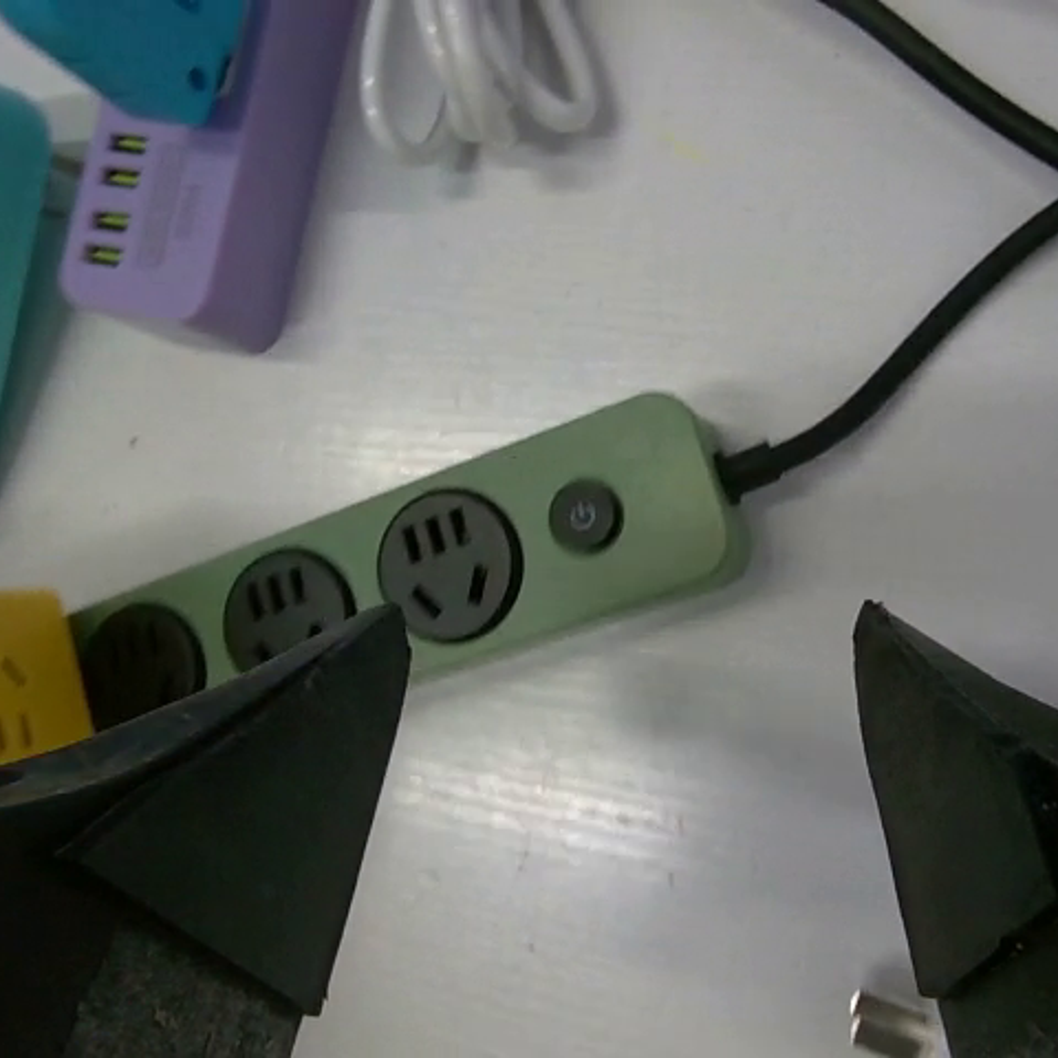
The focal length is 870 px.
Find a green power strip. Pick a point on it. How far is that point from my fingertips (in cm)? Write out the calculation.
Where the fingertips would meet: pixel (625, 632), depth ≈ 14.9 cm
Green power strip: pixel (574, 527), depth ≈ 19.5 cm
Ahead = object depth - fingertip depth = 19.5 - 14.9 = 4.6 cm
Right of the fingertips ≈ -1.3 cm
Down from the fingertips ≈ -1.8 cm
Straight-line distance = sqrt(ahead^2 + right^2 + down^2) = sqrt(4.6^2 + (-1.3)^2 + (-1.8)^2) = 5.1 cm
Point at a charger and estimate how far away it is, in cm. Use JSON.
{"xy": [157, 56], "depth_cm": 20.0}
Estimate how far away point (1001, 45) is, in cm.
21.1
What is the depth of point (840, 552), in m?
0.21
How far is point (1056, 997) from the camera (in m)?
0.07
